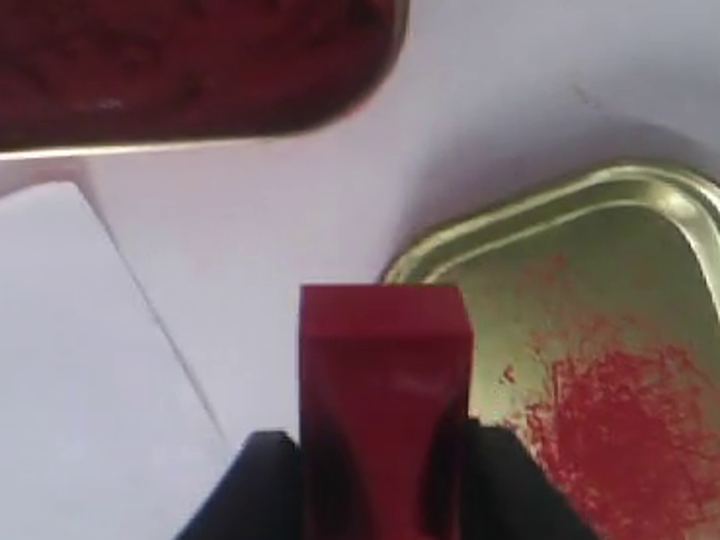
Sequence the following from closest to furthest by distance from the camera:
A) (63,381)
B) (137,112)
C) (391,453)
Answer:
(391,453) → (137,112) → (63,381)

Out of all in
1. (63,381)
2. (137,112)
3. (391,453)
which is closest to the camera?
(391,453)

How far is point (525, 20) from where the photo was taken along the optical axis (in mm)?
197

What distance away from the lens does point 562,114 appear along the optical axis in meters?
0.20

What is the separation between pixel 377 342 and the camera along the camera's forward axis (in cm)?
11.0

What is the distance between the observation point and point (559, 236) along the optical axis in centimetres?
20.4

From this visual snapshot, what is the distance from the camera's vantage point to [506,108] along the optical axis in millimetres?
201

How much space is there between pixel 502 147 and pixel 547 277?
3.0cm

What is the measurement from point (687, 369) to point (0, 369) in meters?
0.15

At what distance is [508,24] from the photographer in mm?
197

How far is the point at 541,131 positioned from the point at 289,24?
57 millimetres

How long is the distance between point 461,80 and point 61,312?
0.339 feet

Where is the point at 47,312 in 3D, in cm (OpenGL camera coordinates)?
(-7.1, -1.0, -21.9)

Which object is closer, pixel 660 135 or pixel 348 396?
pixel 348 396

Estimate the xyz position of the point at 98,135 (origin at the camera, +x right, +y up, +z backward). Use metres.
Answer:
(-0.053, 0.027, -0.195)

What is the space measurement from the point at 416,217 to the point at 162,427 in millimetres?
77

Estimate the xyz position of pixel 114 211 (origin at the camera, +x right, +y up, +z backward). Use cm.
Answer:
(-5.4, 1.3, -21.2)

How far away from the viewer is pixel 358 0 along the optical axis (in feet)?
0.62

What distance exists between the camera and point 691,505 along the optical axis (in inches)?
8.53

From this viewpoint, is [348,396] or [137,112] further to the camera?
[137,112]

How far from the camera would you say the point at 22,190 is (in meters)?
0.21

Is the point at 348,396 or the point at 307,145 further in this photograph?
the point at 307,145
